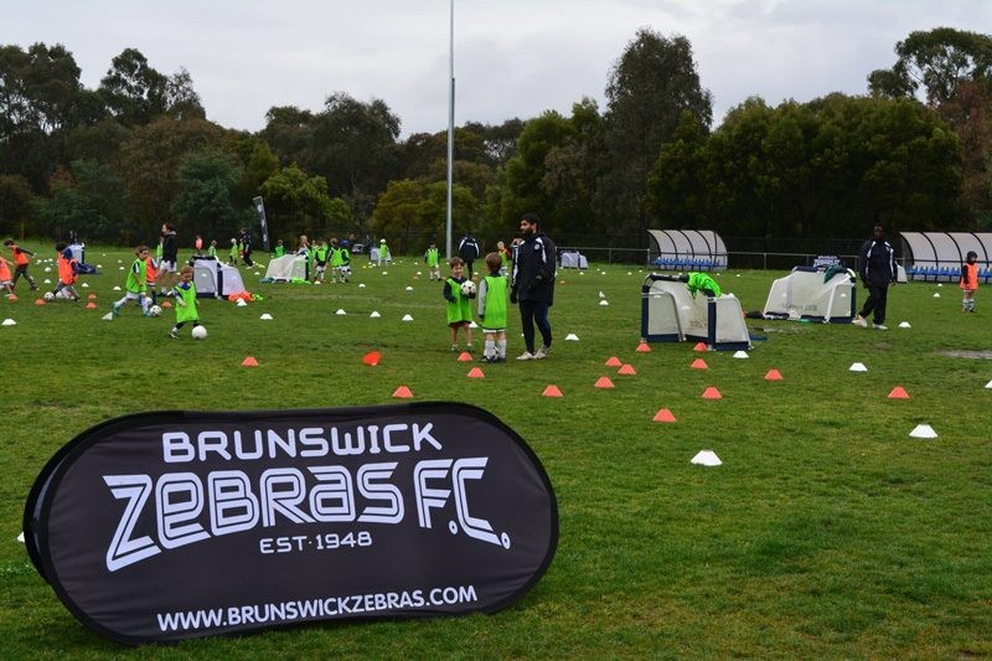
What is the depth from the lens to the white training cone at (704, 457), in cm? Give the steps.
Edge pixels: (690, 460), (722, 463)
Actual span parallel to the image plane ≈ 25.6 cm
Apparent span = sqrt((722 - 690)^2 + (463 - 460)^2) = 32 px
Focal length ≈ 1180 px
Depth = focal length * actual span / apparent span = 1180 * 25.6 / 32 = 944.0 cm
